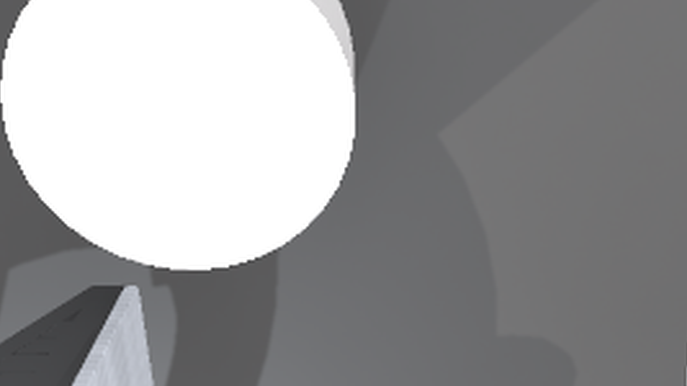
### Work out how far the point at x=595, y=261 is from the camera's viewpoint. A rough figure will do. Answer in a sentence.
The range from the camera to the point at x=595, y=261 is 12 cm.

### For the log: distance between the point at x=284, y=279 and the cap at x=183, y=91? A rough figure will do. Answer in a sentence.
The distance of the point at x=284, y=279 from the cap at x=183, y=91 is about 3 cm.

### Please tell me the depth of the cap at x=183, y=91 as seen from the camera. A rough figure will do. Answer in a sentence.
The distance from the camera to the cap at x=183, y=91 is 10 cm.

### What depth does the camera see the point at x=505, y=122 at? A rough figure will do. Answer in a sentence.
The picture puts the point at x=505, y=122 at a depth of 12 cm.

### What depth does the camera see the point at x=423, y=96 at? A rough figure will do. Answer in a sentence.
Judging by eye, the point at x=423, y=96 is 11 cm from the camera.

